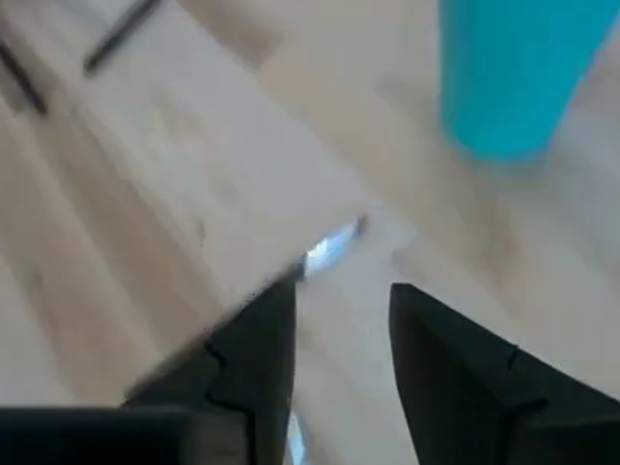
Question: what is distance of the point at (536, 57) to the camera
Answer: 7.8 inches

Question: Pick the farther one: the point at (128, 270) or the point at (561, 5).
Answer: the point at (128, 270)

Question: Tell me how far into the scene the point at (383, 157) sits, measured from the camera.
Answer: 10.9 inches

